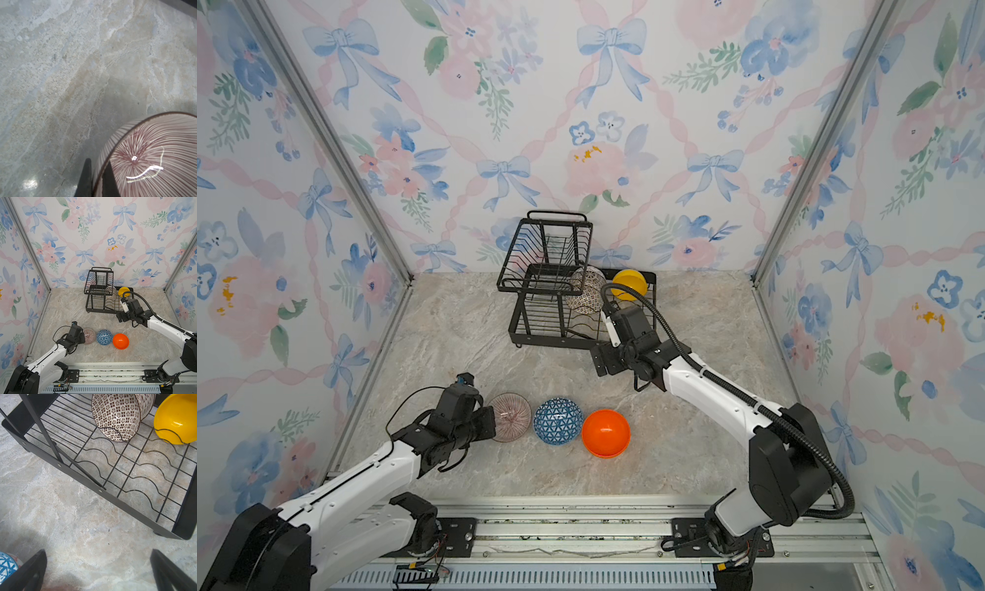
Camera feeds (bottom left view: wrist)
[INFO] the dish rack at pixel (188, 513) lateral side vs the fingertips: right
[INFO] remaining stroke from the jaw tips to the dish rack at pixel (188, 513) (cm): 10
